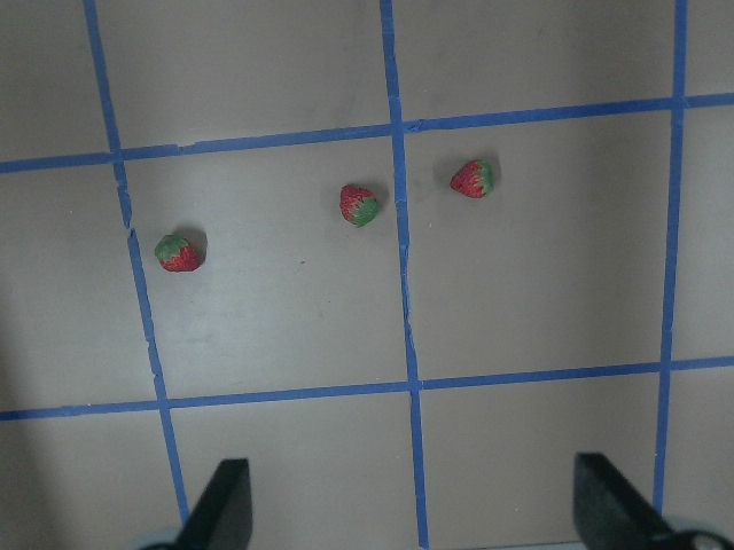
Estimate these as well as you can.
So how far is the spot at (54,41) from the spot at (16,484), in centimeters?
43.4
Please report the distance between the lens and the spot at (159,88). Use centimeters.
45.1
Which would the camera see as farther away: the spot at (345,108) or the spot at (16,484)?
spot at (16,484)
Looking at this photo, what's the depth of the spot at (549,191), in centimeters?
46.6
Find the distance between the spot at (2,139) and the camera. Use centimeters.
46.2
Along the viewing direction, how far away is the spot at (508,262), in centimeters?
48.1
